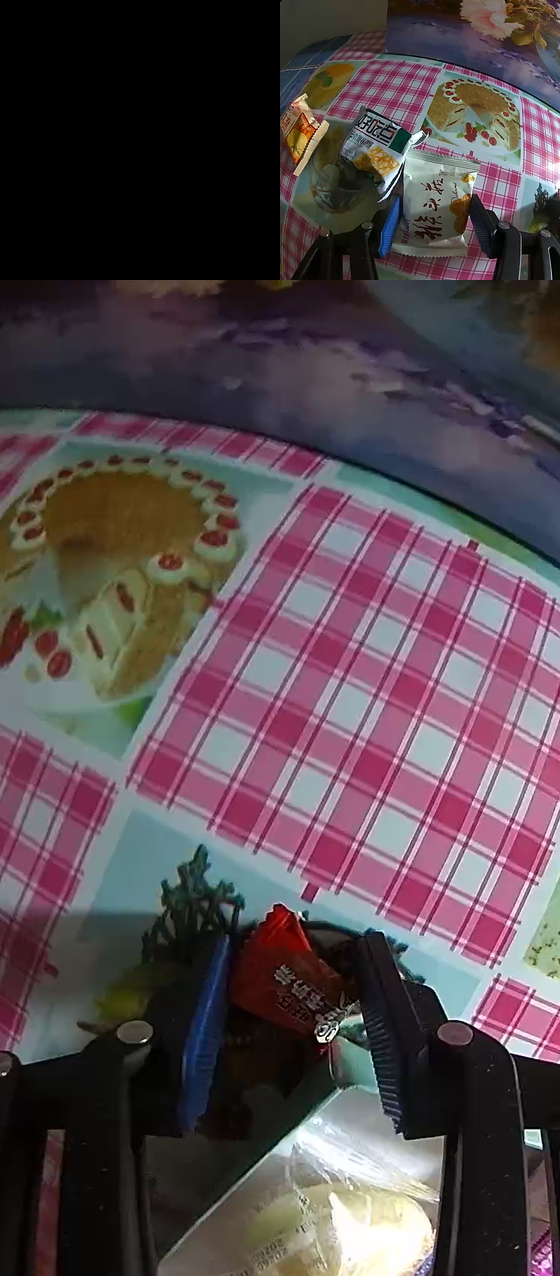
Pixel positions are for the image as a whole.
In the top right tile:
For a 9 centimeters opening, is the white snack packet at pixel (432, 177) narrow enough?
yep
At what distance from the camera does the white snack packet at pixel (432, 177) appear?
That's 12.0 centimeters.
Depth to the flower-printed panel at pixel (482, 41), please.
Approximately 15.2 centimeters.
